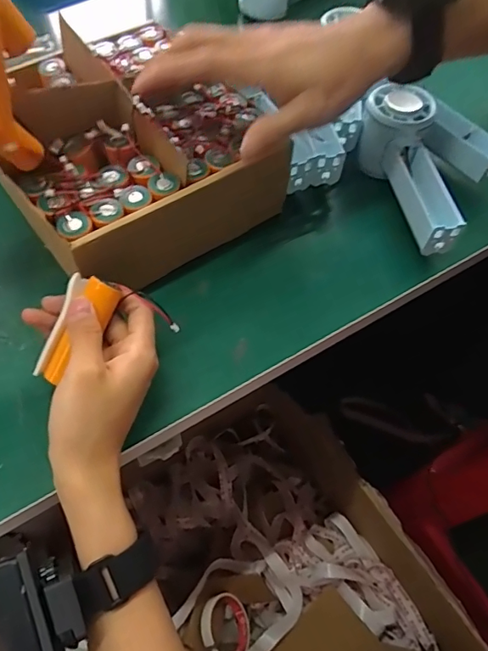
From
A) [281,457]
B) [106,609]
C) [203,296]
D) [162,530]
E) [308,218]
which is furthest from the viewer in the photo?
[281,457]

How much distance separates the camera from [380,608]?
0.697m

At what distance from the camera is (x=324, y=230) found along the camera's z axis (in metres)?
0.423

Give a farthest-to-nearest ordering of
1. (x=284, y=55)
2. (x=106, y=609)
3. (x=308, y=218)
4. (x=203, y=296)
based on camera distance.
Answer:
(x=308, y=218), (x=203, y=296), (x=284, y=55), (x=106, y=609)

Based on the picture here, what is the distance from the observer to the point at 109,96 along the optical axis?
35.3cm

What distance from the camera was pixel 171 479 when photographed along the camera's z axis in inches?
31.57

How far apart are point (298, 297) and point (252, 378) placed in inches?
3.12

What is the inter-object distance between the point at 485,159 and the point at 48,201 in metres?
0.353

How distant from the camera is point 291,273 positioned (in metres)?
0.392

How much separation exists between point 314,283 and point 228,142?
0.406 ft

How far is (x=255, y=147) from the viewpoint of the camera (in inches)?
13.07

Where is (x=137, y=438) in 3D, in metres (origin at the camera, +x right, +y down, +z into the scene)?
(-0.069, 0.074, 0.311)

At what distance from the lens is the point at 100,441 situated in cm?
26.5

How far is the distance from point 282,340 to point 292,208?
0.132m

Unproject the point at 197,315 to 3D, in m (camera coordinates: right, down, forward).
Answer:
(-0.035, -0.007, 0.367)

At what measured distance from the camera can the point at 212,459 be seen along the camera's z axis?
0.816 meters

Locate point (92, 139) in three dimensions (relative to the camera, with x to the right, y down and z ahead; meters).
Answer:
(-0.106, -0.129, 0.342)

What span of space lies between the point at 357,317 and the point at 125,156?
8.15 inches

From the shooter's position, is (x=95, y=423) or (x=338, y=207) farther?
(x=338, y=207)

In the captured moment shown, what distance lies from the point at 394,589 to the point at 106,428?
664 millimetres

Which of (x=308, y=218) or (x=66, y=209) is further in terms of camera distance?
(x=308, y=218)

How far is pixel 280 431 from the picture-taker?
2.683 ft
